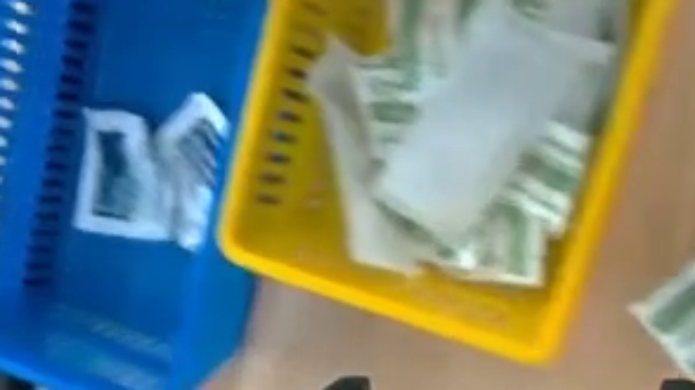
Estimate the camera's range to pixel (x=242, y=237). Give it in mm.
Maybe 252 mm.
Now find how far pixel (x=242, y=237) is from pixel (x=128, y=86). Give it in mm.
Best guess: 110 mm.
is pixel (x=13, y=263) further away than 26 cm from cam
Yes
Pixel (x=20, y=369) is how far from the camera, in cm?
About 28.3 cm.
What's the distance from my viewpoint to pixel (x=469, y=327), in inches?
Approximately 8.7 in.
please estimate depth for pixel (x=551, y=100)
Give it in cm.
About 21.6 cm.
